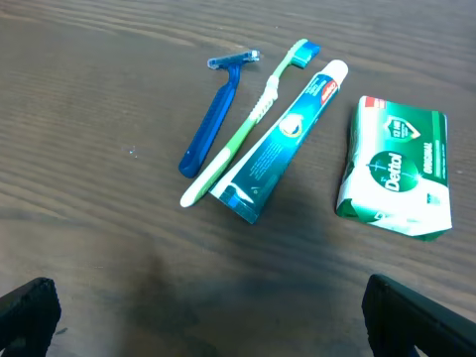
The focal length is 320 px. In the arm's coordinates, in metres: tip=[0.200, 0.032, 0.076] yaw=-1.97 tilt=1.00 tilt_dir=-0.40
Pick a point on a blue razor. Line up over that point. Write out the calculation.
Blue razor: at (232, 62)
Spot straight below the gripper: (200, 329)
Error right in the image ≈ 0.025 m
Error up in the image ≈ 0.203 m
Image right, in the arm's axes = (cos(yaw), sin(yaw)) = (cos(-1.97), sin(-1.97)) = (-0.389, -0.921)
Image up, in the arm's axes = (-sin(yaw), cos(yaw)) = (0.921, -0.389)
Move = error right · image right + error up · image up = 0.025 · (-0.389, -0.921) + 0.203 · (0.921, -0.389) = (0.177, -0.102) m
New position = tip + move = (0.200, 0.032) + (0.177, -0.102) = (0.377, -0.070) m
Length of the move = √(0.177² + (-0.102)²) = 0.204 m
Lined up to begin with (within 0.02 m)? 0.204 ≥ 0.02, so no
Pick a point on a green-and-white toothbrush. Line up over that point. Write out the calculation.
Green-and-white toothbrush: at (304, 50)
Spot straight below the gripper: (200, 329)
Error right in the image ≈ 0.085 m
Error up in the image ≈ 0.211 m
Image right, in the arm's axes = (cos(yaw), sin(yaw)) = (cos(-1.97), sin(-1.97)) = (-0.389, -0.921)
Image up, in the arm's axes = (-sin(yaw), cos(yaw)) = (0.921, -0.389)
Move = error right · image right + error up · image up = 0.085 · (-0.389, -0.921) + 0.211 · (0.921, -0.389) = (0.161, -0.160) m
New position = tip + move = (0.200, 0.032) + (0.161, -0.160) = (0.361, -0.128) m
Length of the move = √(0.161² + (-0.160)²) = 0.227 m
Lined up to begin with (within 0.02 m)? 0.227 ≥ 0.02, so no
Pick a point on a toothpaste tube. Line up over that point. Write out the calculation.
Toothpaste tube: at (243, 188)
Spot straight below the gripper: (200, 329)
Error right in the image ≈ 0.026 m
Error up in the image ≈ 0.077 m
Image right, in the arm's axes = (cos(yaw), sin(yaw)) = (cos(-1.97), sin(-1.97)) = (-0.389, -0.921)
Image up, in the arm's axes = (-sin(yaw), cos(yaw)) = (0.921, -0.389)
Move = error right · image right + error up · image up = 0.026 · (-0.389, -0.921) + 0.077 · (0.921, -0.389) = (0.061, -0.054) m
New position = tip + move = (0.200, 0.032) + (0.061, -0.054) = (0.261, -0.022) m
Length of the move = √(0.061² + (-0.054)²) = 0.081 m
Lined up to begin with (within 0.02 m)? 0.081 ≥ 0.02, so no
